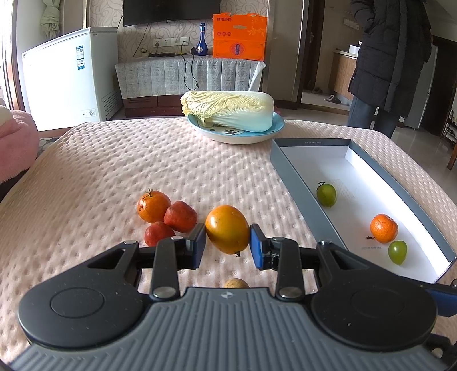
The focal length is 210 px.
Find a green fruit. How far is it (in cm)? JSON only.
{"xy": [326, 195], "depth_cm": 26.1}
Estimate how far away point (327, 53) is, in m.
2.772
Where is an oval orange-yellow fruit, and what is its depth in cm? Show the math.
Pixel: (227, 230)
Opposite edges: (209, 212), (246, 246)
Size in the image = sqrt((246 - 209)^2 + (246 - 212)^2) = 50 px
Real size ≈ 3.5 cm
Depth = focal length * real size / size in the image = 210 * 3.5 / 50 = 14.7 cm
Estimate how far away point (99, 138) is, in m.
0.404
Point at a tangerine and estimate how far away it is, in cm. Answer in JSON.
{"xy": [383, 228], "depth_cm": 20.1}
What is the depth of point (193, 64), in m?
1.486
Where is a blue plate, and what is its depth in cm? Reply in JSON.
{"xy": [237, 137], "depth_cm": 36.2}
